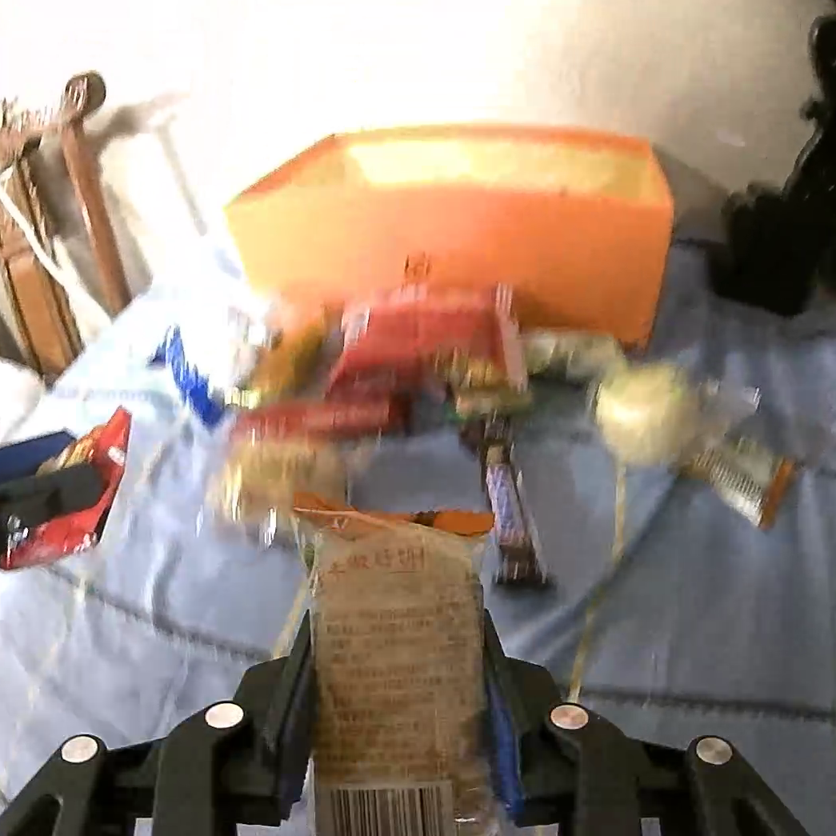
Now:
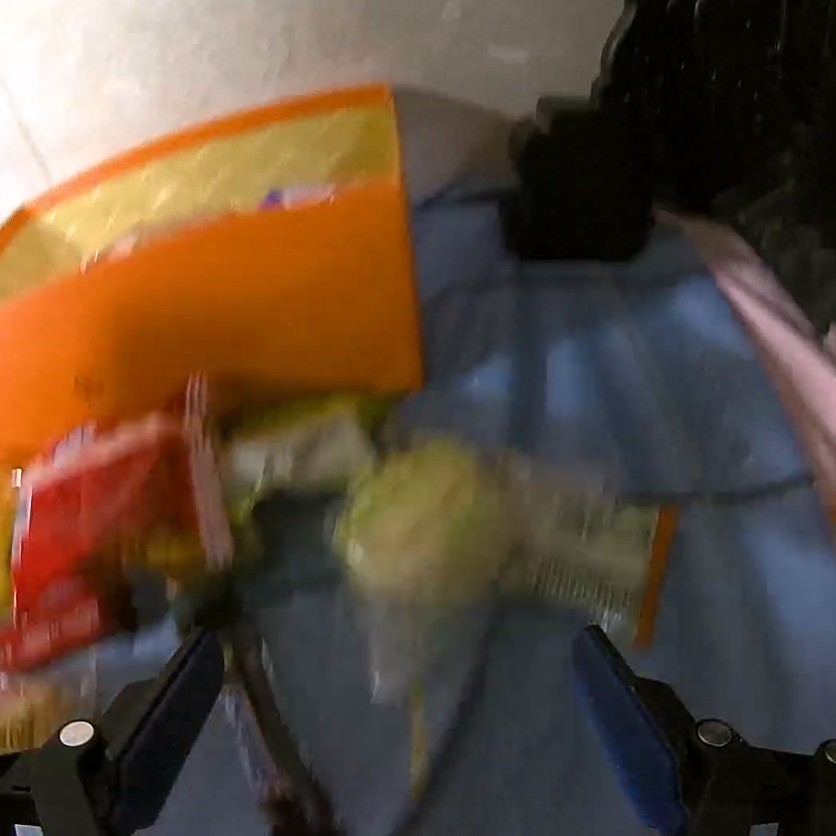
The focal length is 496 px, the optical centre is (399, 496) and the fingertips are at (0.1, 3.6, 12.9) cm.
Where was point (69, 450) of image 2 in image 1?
[405, 295]
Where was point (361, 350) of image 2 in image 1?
[613, 307]
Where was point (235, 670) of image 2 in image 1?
[502, 459]
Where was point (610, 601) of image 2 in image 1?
[747, 494]
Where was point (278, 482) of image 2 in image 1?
[562, 357]
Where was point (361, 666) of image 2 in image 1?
[586, 487]
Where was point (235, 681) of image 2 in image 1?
[502, 464]
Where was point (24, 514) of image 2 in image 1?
[358, 324]
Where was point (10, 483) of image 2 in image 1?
[320, 309]
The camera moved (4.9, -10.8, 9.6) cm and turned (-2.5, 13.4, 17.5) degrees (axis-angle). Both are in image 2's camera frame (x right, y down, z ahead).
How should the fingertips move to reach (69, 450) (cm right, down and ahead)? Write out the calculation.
In image 1: (405, 295)
Lens distortion: noticeable, but triangulation still works here
Without the rotation = (405, 295) rotated by (2.5, -13.4, -17.5) degrees = (219, 287)
Disparity in y = 287 − 450 = -163 px
Pixels from centre = 287 − 496 = -209 px
Depth = (focal length × move down − pixels from centre × move ahead) ÷ disparity = (496 × (-10.8) − (-209) × 9.6) ÷ (-163) = (-5356.8 − (-2006.4)) ÷ (-163) = -3350.4 ÷ (-163) = 20.6 cm
Right of the camera ≈ -16.5 cm
Down from the camera ≈ -2.3 cm
From the fingertips = (right, down, depth) − fingertips = (-16.5, -2.3, 20.6) − (0.1, 3.6, 12.9) = (-16.6, -5.9, 7.7) cm
Would closing now pinch that exact spot? no
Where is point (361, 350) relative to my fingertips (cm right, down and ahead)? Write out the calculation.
In image 1: (613, 307)
Lens distortion: too large to triangulate
Depth ≈ 20.6 cm
Right of the camera ≈ -1.7 cm
Down from the camera ≈ -6.3 cm
From the fingertips = (right, down, depth) − fingertips = (-1.7, -6.3, 20.6) − (0.1, 3.6, 12.9) = (-1.8, -9.9, 7.7) cm
Would closing now pinch that exact spot? no
